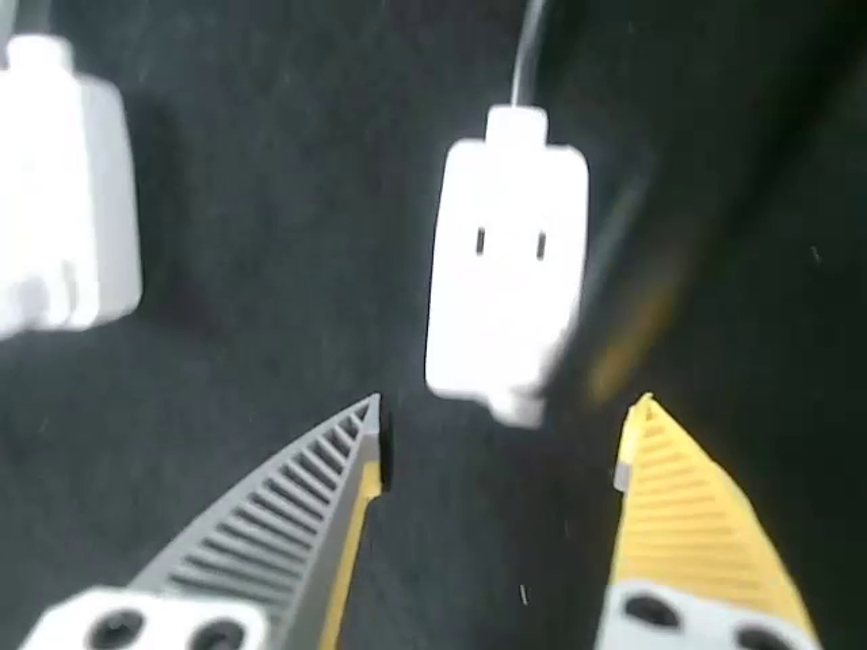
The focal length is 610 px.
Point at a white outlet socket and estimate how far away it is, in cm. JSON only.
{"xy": [508, 264], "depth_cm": 12.0}
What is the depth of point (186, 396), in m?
0.150
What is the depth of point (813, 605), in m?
0.152
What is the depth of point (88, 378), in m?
0.150
